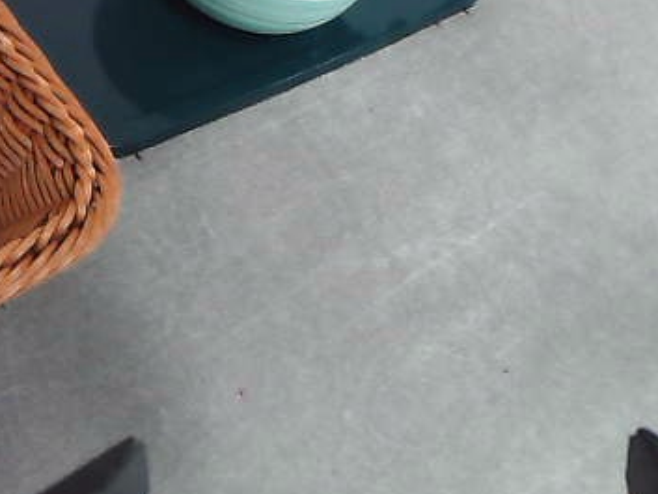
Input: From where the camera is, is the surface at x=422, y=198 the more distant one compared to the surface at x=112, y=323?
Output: Yes.
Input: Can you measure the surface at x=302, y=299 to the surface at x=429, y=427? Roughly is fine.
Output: About 0.08 metres.
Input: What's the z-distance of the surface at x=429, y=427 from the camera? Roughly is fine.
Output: About 0.36 metres.
